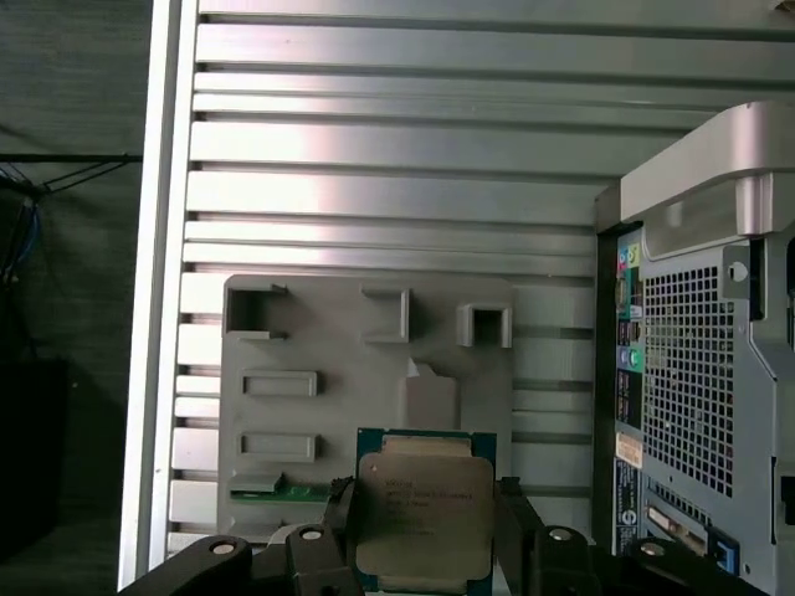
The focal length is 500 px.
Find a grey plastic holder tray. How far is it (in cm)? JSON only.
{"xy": [324, 350], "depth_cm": 36.9}
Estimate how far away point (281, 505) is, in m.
0.363
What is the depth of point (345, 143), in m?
0.383
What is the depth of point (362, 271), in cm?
37.9
